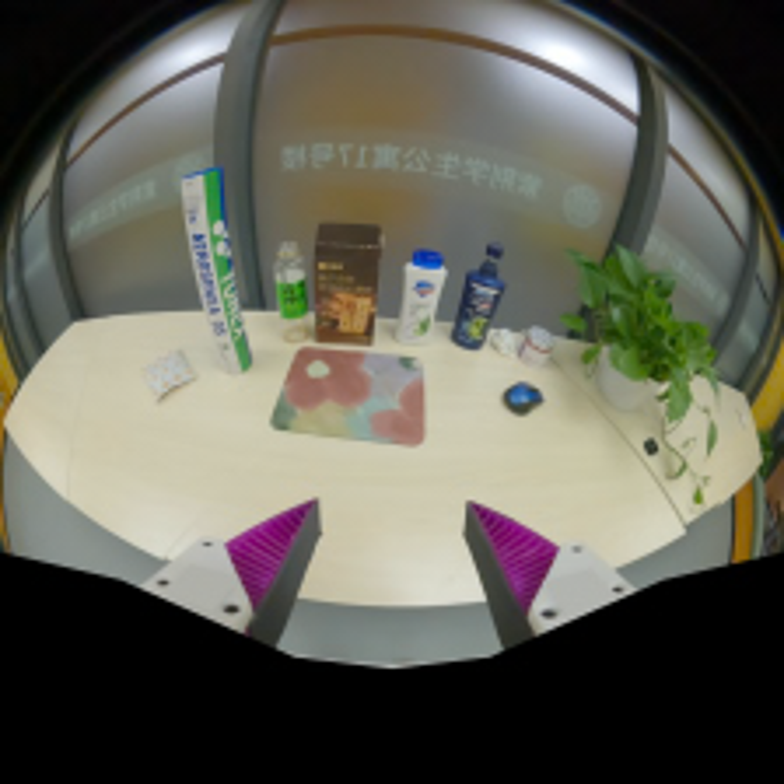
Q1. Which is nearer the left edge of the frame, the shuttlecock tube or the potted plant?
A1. the shuttlecock tube

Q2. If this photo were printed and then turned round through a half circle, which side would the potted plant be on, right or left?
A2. left

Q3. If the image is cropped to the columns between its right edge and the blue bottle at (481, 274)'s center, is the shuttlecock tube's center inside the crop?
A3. no

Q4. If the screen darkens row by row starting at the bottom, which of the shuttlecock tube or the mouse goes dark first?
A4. the mouse

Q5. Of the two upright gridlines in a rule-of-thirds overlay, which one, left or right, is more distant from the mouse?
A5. left

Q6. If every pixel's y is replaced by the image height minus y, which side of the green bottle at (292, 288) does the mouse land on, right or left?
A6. right

